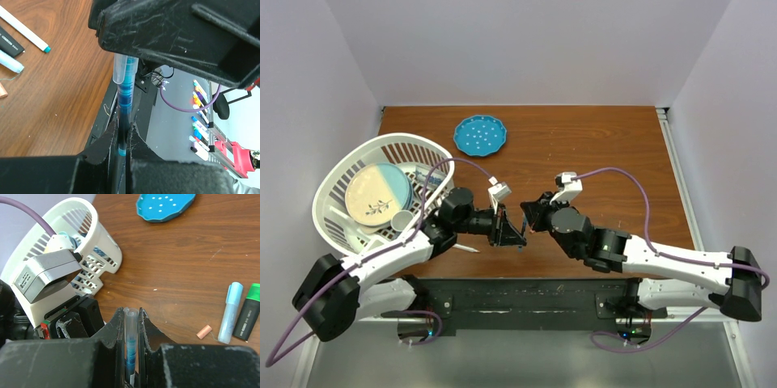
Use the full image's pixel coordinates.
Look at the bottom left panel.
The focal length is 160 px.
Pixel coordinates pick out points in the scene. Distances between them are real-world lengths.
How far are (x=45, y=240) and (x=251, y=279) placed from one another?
64.6 centimetres

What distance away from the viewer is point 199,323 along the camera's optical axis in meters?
0.33

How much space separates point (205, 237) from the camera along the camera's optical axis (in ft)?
1.27

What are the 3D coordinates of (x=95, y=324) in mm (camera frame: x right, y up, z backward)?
(-42, -36, -181)

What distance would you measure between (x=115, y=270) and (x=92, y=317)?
31.0 cm

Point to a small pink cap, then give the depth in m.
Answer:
[204, 332], 0.308 m

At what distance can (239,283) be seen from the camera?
298mm

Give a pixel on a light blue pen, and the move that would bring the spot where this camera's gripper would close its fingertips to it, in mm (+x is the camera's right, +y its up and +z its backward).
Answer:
(229, 311), offset (178, -15, -140)

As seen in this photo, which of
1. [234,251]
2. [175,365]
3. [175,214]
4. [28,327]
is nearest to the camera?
[175,365]

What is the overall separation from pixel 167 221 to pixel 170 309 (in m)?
0.27

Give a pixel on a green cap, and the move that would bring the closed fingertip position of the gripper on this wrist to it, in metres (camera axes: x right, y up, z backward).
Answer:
(254, 292), offset (0.219, 0.020, -0.135)

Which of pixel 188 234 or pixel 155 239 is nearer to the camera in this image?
pixel 188 234

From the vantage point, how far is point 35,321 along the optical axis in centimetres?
14.6

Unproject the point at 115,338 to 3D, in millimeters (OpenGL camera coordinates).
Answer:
(-9, -23, -81)

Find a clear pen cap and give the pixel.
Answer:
[130, 323]

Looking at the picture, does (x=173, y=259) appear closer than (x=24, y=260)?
Yes

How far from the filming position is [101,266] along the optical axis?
0.44 metres

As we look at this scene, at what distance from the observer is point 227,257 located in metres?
0.34

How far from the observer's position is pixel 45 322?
0.479ft

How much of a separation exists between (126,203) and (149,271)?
0.34 metres

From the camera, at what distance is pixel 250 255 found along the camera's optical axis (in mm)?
323
